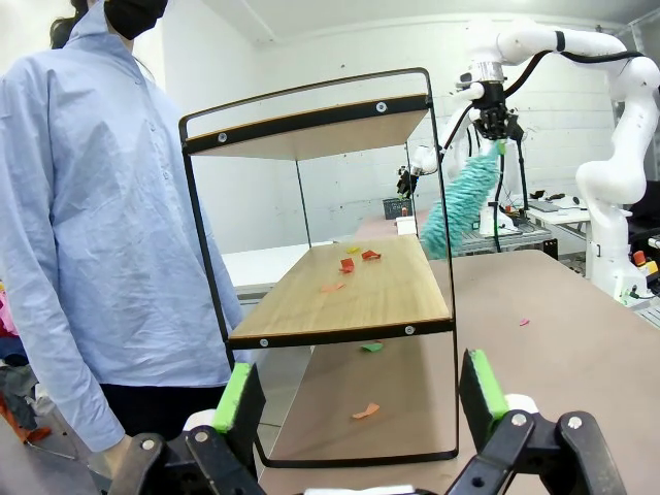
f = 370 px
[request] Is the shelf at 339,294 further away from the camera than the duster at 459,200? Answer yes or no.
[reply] no
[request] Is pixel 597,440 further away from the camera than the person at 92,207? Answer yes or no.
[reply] no
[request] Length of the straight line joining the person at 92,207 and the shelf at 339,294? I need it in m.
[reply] 0.33 metres
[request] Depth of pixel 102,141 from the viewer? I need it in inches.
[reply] 16 inches
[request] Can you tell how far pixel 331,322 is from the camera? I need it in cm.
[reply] 34 centimetres
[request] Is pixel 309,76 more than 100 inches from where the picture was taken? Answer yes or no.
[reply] yes
